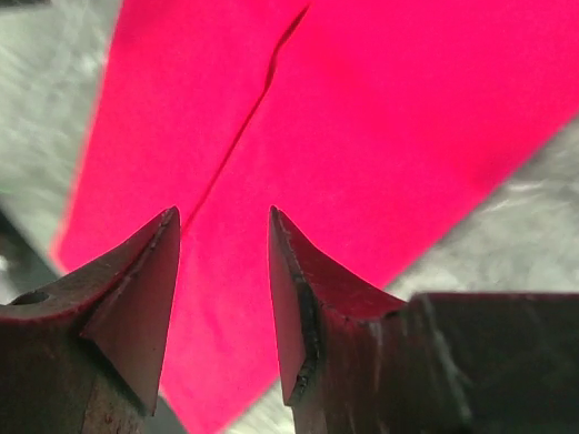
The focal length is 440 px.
gripper approach offset of the red cloth at (370,112) ... 0.066m
the red cloth at (370,112) left/right of gripper ... right
